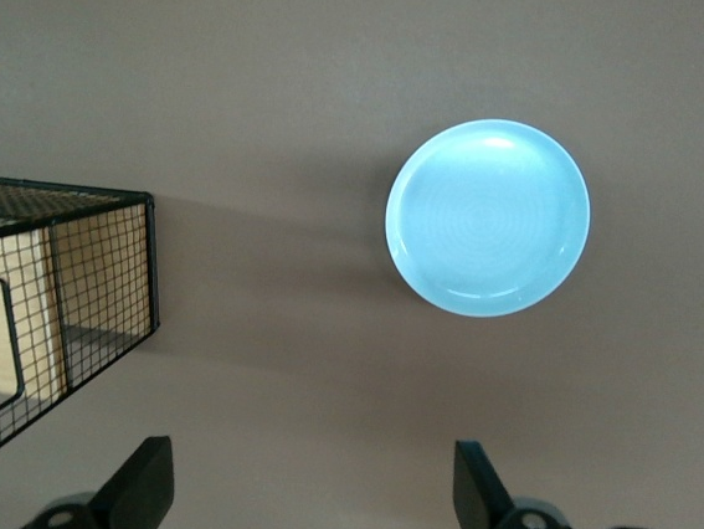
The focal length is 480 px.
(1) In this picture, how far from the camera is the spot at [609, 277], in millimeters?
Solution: Depth: 459 mm.
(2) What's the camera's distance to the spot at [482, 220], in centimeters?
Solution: About 46.1 cm from the camera.
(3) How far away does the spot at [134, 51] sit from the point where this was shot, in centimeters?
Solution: It's roughly 46.5 cm from the lens.
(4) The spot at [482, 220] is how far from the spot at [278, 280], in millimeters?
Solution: Somewhere around 216 mm.
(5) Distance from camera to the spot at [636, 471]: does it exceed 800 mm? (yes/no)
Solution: No.
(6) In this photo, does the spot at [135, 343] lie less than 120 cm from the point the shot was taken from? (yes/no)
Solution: Yes.
